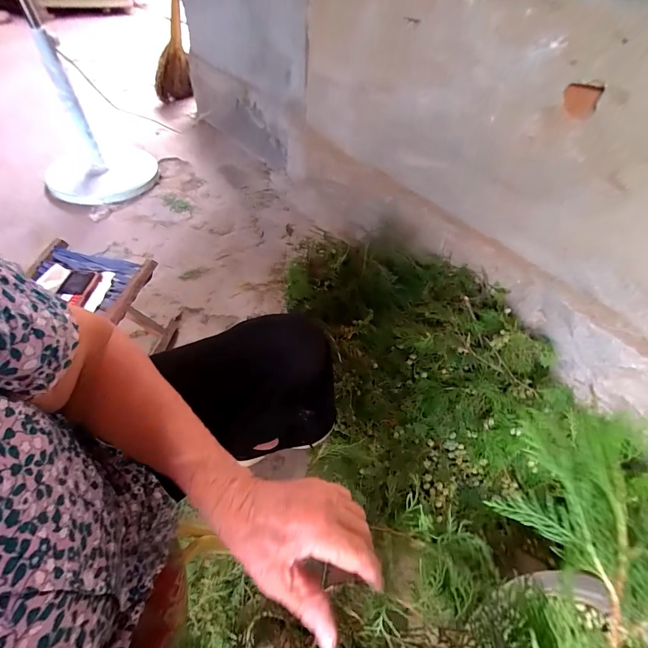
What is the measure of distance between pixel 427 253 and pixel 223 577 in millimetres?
898

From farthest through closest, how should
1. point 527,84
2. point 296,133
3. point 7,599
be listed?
1. point 296,133
2. point 527,84
3. point 7,599

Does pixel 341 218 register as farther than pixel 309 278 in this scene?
Yes

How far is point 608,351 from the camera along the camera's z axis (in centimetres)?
71.0

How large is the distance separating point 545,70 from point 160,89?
1571 mm

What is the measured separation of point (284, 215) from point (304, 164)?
18.2 centimetres

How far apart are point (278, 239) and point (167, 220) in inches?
15.50

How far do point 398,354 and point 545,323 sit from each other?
354mm

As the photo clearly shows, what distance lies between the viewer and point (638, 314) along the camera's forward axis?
27.07 inches

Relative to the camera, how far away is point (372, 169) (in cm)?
102.5

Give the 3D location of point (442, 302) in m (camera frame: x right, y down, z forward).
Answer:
(0.292, -0.052, 0.830)

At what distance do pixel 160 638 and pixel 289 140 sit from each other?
124.0cm

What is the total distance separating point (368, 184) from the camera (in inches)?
40.82

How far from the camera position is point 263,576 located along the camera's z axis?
0.233 m

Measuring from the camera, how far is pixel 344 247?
1.117m

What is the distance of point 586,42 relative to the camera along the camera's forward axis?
579mm

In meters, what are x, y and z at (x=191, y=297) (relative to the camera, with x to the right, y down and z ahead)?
(-0.382, -0.075, 0.974)

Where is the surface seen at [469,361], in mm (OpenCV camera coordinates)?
(307, 79, 715)

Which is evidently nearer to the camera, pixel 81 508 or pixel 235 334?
pixel 81 508

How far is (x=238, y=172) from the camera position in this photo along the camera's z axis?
1.469 metres

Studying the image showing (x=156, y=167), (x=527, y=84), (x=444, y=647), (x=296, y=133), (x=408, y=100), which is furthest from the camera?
(x=156, y=167)

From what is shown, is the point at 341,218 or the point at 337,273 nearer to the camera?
the point at 337,273

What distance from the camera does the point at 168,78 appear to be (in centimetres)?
158.1
